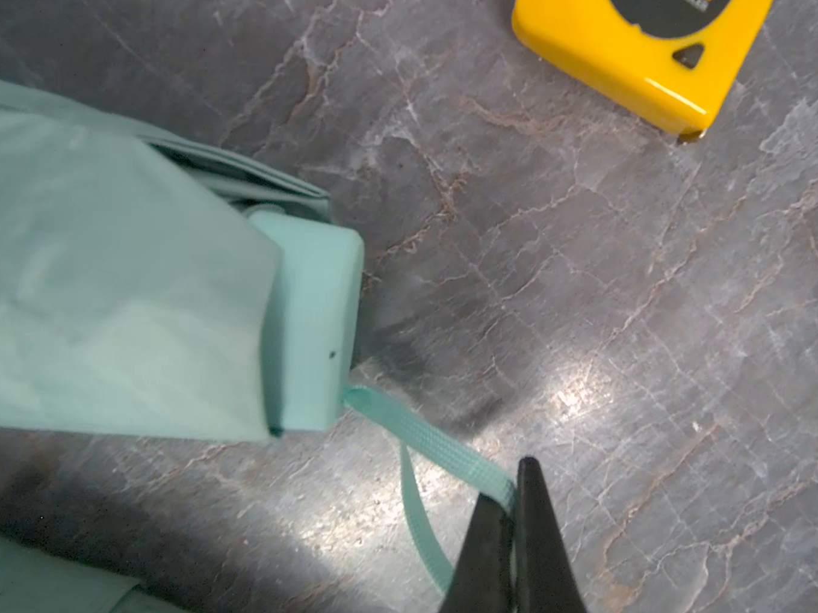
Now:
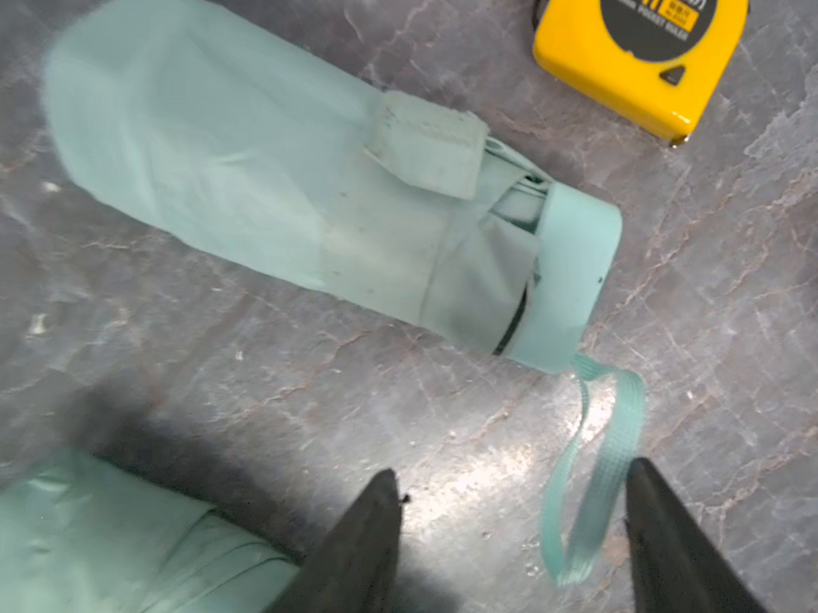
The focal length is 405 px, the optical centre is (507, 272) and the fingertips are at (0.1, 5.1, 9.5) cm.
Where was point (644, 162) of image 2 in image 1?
[645, 161]
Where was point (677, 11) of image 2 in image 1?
out of view
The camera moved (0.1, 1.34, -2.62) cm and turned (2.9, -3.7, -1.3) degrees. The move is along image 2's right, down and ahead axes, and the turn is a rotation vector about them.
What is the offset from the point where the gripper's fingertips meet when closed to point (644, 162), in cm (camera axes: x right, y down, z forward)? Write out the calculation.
Same point in image 1: (645, 161)
Lens distortion: small
Without the rotation = (645, 161) rotated by (-2.9, 3.7, 1.3) degrees = (675, 184)
Parallax in x = 675 - 644 = 31 px
Pixels from centre = 675 - 507 = 168 px
Depth = (focal length × move right - pixels from centre × move ahead) / parallax = (405 × 0.1 - 168 × (-2.62)) / 31 = (40.5 - (-440.16)) / 31 = 480.66 / 31 = 15.5 cm
Right of the camera ≈ 5.3 cm
Down from the camera ≈ -3.9 cm
Offset = (right, down, depth) - fingertips = (5.3, -3.9, 15.5) - (0.1, 5.1, 9.5) = (5.2, -9.0, 6.0) cm
Between the fingers? no
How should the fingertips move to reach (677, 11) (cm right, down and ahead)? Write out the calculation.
Same point in image 1: out of view, so can't triangulate
Depth by eye ≈ 12.2 cm
Right of the camera ≈ 5.1 cm
Down from the camera ≈ -7.4 cm
Offset = (right, down, depth) - fingertips = (5.1, -7.4, 12.2) - (0.1, 5.1, 9.5) = (5.0, -12.5, 2.7) cm
Between the fingers? no
